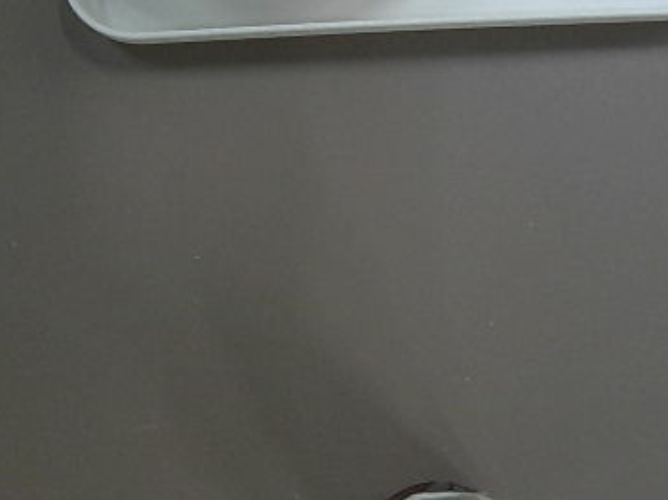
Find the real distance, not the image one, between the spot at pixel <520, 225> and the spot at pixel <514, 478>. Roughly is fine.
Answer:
Just about 0.10 m.
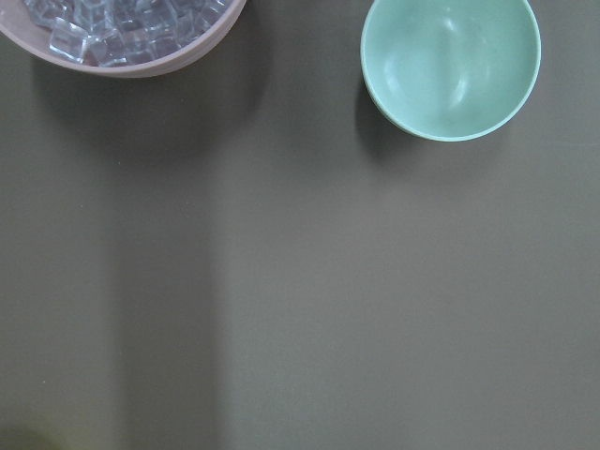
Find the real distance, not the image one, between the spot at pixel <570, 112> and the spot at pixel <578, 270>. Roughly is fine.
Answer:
Just about 0.14 m.
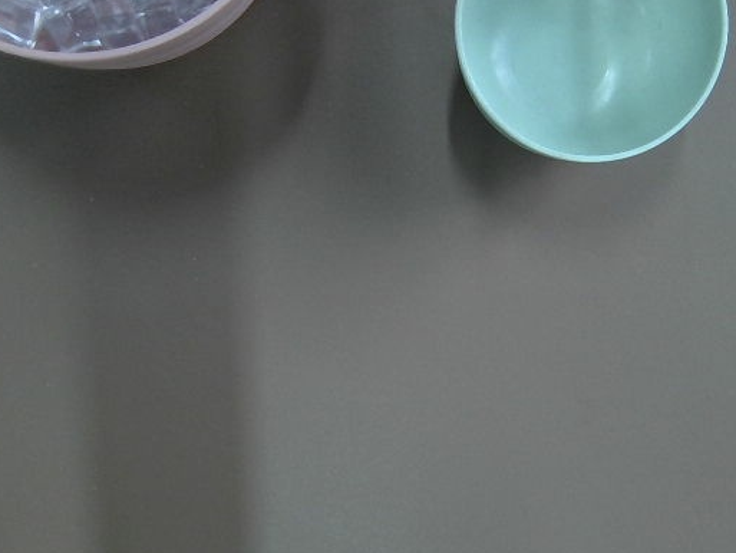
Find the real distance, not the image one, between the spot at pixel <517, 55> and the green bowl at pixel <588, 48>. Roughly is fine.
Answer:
Just about 0.04 m.
